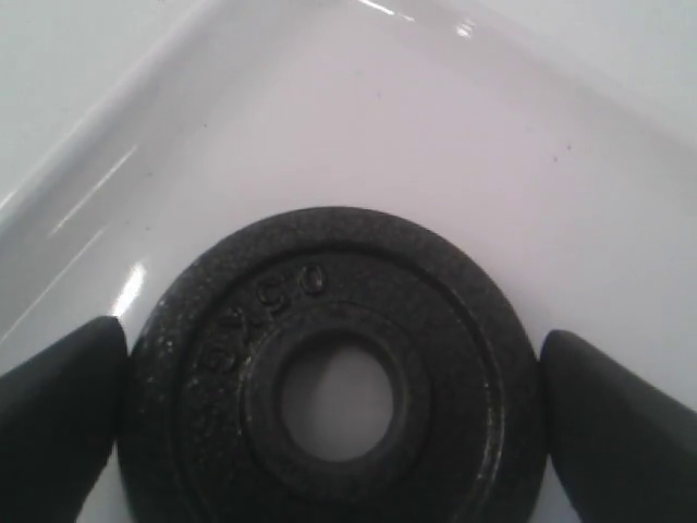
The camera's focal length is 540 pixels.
Question: Depth estimate for the white tray at (328,131), please.
[1] 0.05 m [2] 0.09 m [3] 0.15 m
Answer: [3]

Question: Let me know the depth of pixel (175,133).
[1] 0.30 m [2] 0.15 m
Answer: [2]

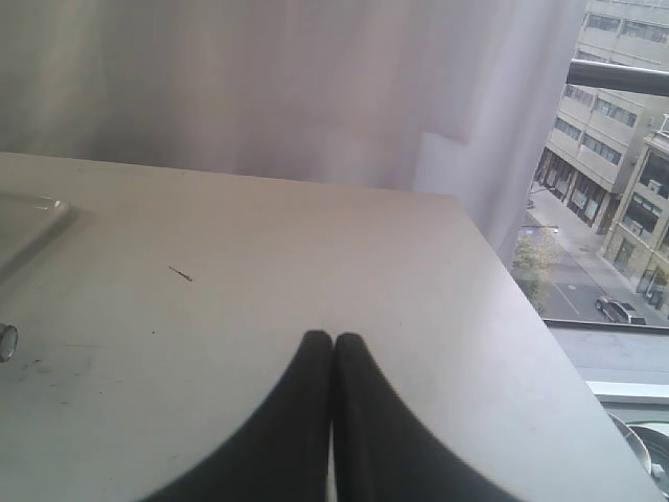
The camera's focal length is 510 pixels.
Question: Depth estimate for pixel (283,179), please.
[1] 0.79 m [2] 0.49 m
Answer: [1]

Question: Let me know the depth of pixel (199,266).
[1] 0.24 m [2] 2.24 m [3] 0.51 m [4] 1.07 m
Answer: [3]

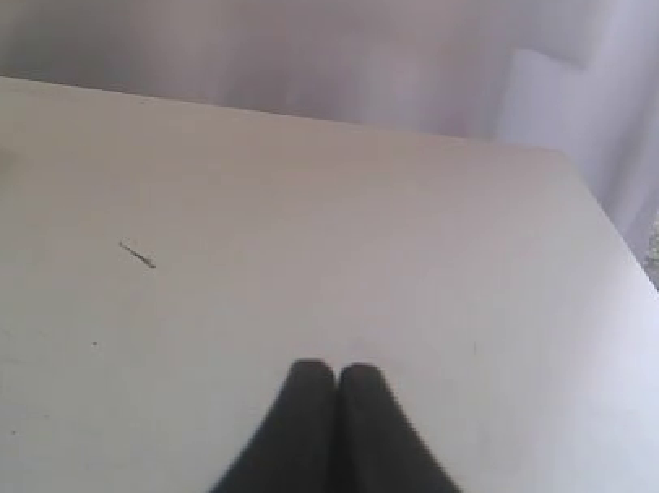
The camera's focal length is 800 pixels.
Question: Depth estimate for pixel (330,266), please.
[1] 0.51 m [2] 0.14 m [3] 0.27 m [4] 0.08 m
Answer: [1]

Question: Let me know the depth of pixel (526,420).
[1] 0.41 m [2] 0.09 m [3] 0.05 m [4] 0.20 m
Answer: [1]

